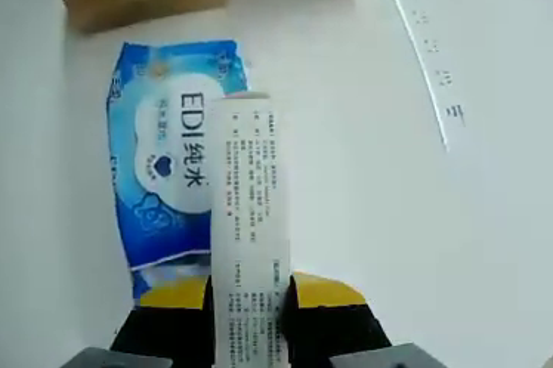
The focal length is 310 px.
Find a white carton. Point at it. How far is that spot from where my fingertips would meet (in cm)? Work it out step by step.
Where the fingertips would meet: pixel (274, 266), depth ≈ 12.8 cm
White carton: pixel (244, 173), depth ≈ 11.0 cm
Ahead = object depth - fingertip depth = 11.0 - 12.8 = -1.8 cm
Right of the fingertips ≈ -1.3 cm
Down from the fingertips ≈ -4.3 cm
Straight-line distance = √(ahead² + right² + down²) = √((-1.8)² + (-1.3)² + (-4.3)²) = 4.8 cm
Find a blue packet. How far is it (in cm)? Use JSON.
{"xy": [163, 89], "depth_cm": 24.4}
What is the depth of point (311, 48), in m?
0.303
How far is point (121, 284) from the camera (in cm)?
23.8
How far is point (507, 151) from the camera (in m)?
0.304
